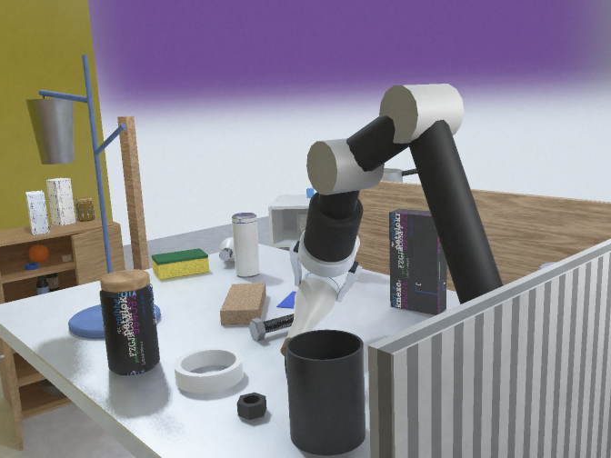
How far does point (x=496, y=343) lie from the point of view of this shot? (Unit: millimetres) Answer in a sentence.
From the lens, point (x=496, y=343) is about 427 millimeters away.
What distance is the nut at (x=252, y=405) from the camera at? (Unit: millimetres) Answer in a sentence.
Seen from the camera, the nut at (x=252, y=405) lies at a depth of 720 millimeters.
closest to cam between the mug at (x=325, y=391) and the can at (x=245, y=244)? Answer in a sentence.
Between the can at (x=245, y=244) and the mug at (x=325, y=391), the nearer to the camera turns out to be the mug.
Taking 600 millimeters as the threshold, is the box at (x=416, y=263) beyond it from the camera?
Yes
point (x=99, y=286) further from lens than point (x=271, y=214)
No
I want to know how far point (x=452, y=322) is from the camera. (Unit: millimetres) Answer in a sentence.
Point (x=452, y=322) has a depth from the camera of 394 millimeters.
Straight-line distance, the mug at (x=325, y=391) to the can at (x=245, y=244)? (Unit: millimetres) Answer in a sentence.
From the mug at (x=325, y=391) to the can at (x=245, y=244) it is 681 millimeters.
